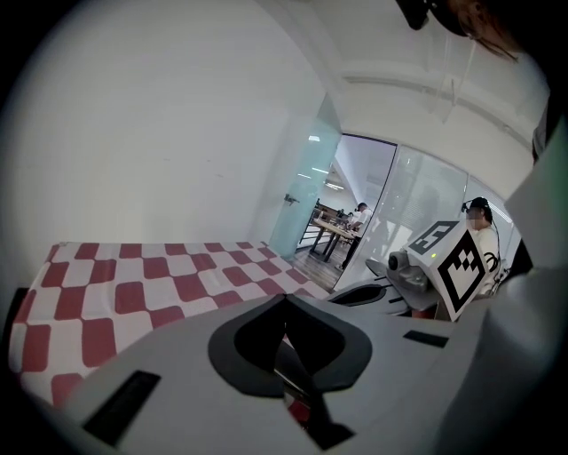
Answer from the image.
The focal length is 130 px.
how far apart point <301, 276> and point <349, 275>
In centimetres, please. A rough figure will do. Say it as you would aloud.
one hundred seventy centimetres
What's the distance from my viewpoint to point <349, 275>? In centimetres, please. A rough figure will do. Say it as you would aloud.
one hundred eighty-four centimetres
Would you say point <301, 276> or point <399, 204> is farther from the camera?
point <399, 204>
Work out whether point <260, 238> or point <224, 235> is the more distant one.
point <260, 238>
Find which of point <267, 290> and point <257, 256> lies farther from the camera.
point <257, 256>
